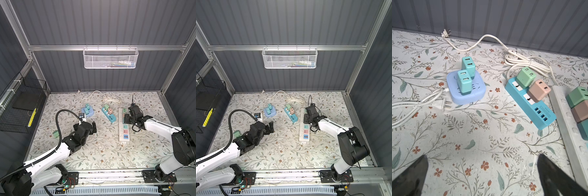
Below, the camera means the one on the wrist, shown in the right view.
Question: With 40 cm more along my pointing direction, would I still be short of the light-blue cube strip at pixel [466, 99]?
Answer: no

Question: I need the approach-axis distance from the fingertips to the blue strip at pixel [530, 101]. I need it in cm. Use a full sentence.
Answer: Along the tool axis, the blue strip at pixel [530, 101] sits beyond the tool tip by 20.5 cm.

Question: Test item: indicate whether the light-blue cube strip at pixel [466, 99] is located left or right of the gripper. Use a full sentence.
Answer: Relative to my fingers, the light-blue cube strip at pixel [466, 99] is on my left.

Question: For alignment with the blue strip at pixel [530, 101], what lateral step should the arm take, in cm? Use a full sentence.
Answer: The side offset from the fingertips to the blue strip at pixel [530, 101] works out to 13.8 cm to the right.

